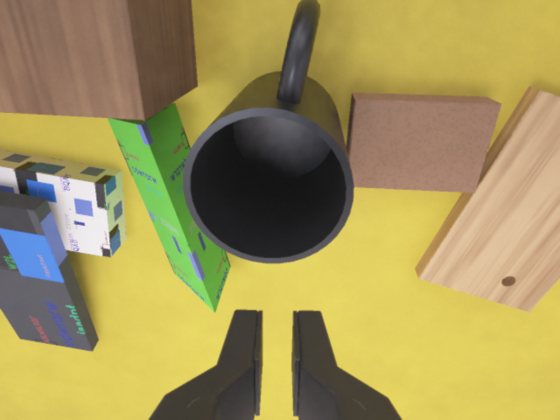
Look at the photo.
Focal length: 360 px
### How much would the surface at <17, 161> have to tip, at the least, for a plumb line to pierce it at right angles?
90°.

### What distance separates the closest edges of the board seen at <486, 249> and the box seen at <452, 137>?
4 millimeters.

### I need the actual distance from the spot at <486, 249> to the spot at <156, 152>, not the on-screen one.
216 millimeters.

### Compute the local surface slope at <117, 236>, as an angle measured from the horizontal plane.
90°.

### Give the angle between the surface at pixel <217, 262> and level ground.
90°.

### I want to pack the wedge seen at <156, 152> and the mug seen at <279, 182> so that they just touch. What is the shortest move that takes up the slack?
29 millimeters.

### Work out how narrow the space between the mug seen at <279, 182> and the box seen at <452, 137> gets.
5 millimeters.

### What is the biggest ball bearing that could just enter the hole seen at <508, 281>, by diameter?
9 millimeters.

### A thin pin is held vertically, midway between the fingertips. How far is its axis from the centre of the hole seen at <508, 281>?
166 millimeters.

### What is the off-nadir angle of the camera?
29°.

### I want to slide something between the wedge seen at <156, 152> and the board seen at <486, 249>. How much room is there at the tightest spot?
138 millimeters.

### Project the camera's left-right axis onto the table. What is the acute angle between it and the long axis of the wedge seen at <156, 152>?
78°.

